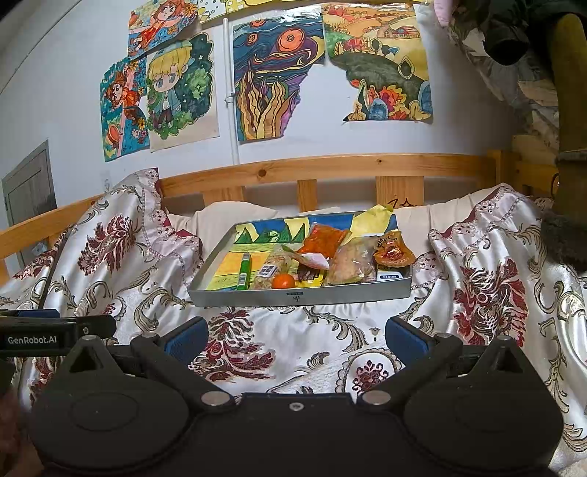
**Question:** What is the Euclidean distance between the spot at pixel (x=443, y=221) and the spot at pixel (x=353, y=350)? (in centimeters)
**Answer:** 33.6 cm

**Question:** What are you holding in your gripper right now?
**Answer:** Nothing

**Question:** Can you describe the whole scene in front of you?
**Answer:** A grey tray with several packets and a small round orange item sits on a white cloth with dark red floral patterns. Behind it is a wooden rail, and colourful pictures hang on the white wall. My black gripper is at the bottom of the view.

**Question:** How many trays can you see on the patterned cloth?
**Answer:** One

